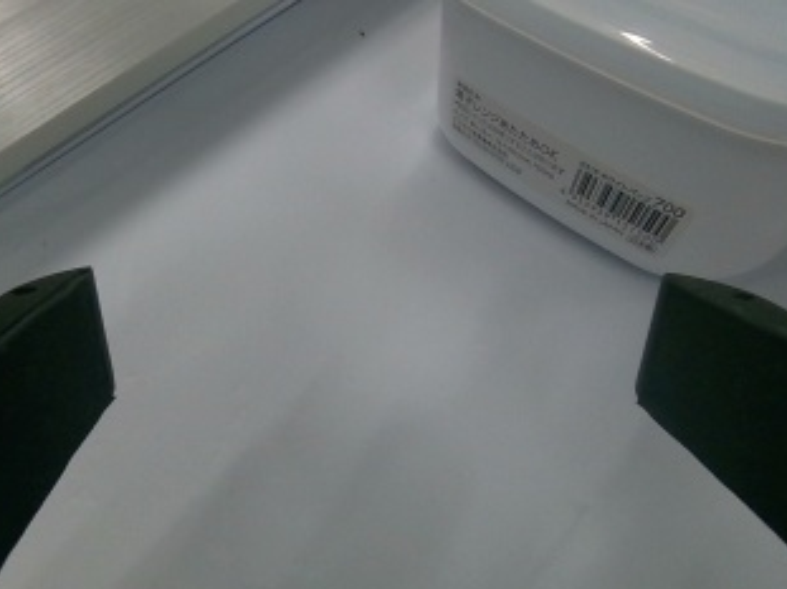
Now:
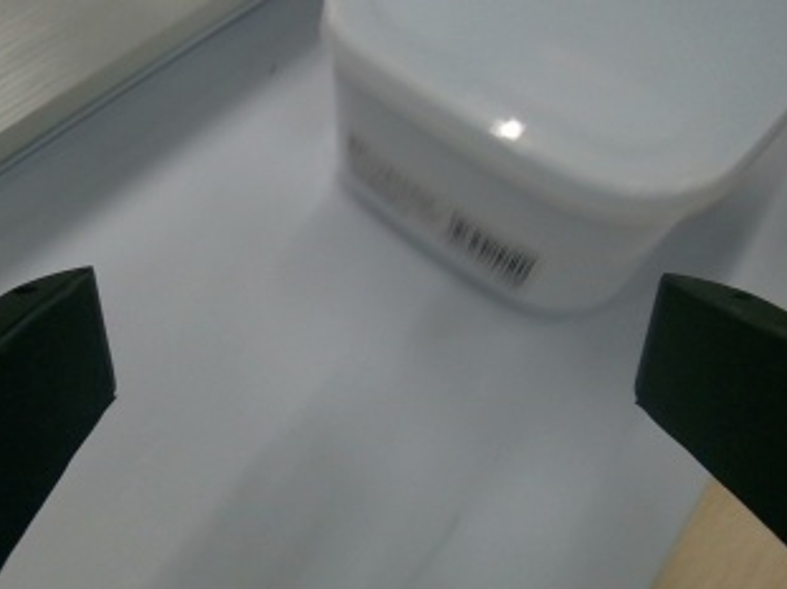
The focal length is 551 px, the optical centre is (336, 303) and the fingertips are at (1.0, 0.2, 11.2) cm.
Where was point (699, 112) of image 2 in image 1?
out of view
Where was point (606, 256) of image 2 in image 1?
[776, 206]
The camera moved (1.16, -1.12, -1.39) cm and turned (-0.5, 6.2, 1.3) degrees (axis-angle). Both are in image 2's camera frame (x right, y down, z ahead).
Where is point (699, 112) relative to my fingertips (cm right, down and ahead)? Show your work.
Same point in image 1: out of view, so can't triangulate
Estimated depth ≈ 12.3 cm
Right of the camera = (x - centre x) · depth / focal length = (699 - 336) · 12.3 / 551 = 8.1 cm
Down from the camera = (y - centre y) · depth / focal length = (112 - 303) · 12.3 / 551 = -4.3 cm
From the fingertips = (right, down, depth) - fingertips = (8.1, -4.3, 12.3) - (1.0, 0.2, 11.2) = (7.1, -4.5, 1.1) cm
Between the fingers? no
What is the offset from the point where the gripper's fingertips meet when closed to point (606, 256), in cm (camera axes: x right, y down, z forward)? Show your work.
Same point in image 1: (776, 206)
Lens distortion: small
With the camera's turn undone = (776, 206) rotated by (0.5, -6.2, -1.3) degrees = (684, 200)
Parallax in x = 684 - 606 = 78 px
Pixels from centre = 684 - 336 = 348 px
Depth = (focal length · move right - pixels from centre · move ahead) / parallax = (551 · 1.16 - 348 · (-1.39)) / 78 = (639.16 - (-483.72)) / 78 = 1122.88 / 78 = 14.4 cm
Right of the camera = (x - centre x) · depth / focal length = (606 - 336) · 14.4 / 551 = 7.1 cm
Down from the camera = (y - centre y) · depth / focal length = (256 - 303) · 14.4 / 551 = -1.2 cm
From the fingertips = (right, down, depth) - fingertips = (7.1, -1.2, 14.4) - (1.0, 0.2, 11.2) = (6.1, -1.4, 3.2) cm
Between the fingers? no
